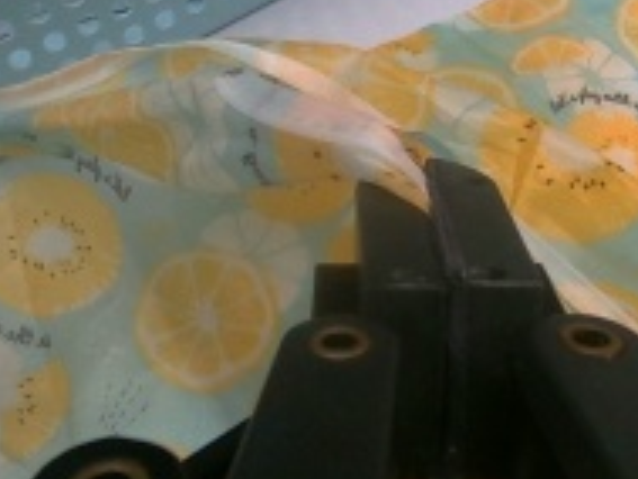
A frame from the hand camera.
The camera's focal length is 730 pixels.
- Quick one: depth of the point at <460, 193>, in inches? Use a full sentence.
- Measured from the camera, the point at <460, 193> is 4.2 inches away.
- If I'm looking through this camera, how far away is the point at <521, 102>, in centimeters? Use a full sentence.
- The point at <521, 102> is at a depth of 27.9 centimeters.
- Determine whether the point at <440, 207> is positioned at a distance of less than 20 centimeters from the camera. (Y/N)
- Y
